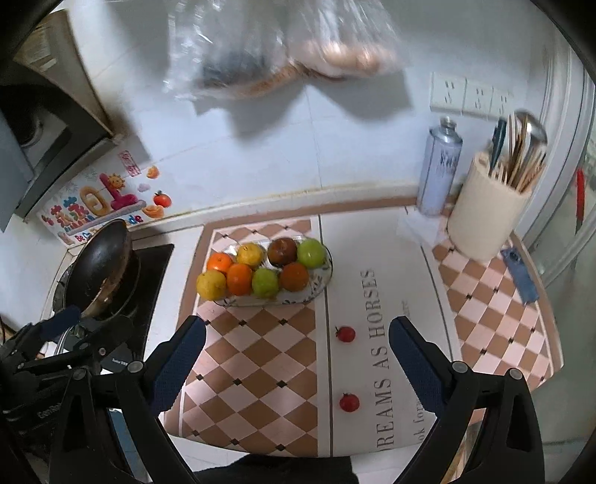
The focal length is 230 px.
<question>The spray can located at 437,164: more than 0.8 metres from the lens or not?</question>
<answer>Nope</answer>
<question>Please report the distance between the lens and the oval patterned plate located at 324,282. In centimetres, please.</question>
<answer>43.5</answer>
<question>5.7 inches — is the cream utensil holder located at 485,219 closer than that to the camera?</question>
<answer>Nope</answer>
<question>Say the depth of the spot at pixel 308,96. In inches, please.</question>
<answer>14.7</answer>
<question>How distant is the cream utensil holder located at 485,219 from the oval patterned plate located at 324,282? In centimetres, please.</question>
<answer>35.6</answer>
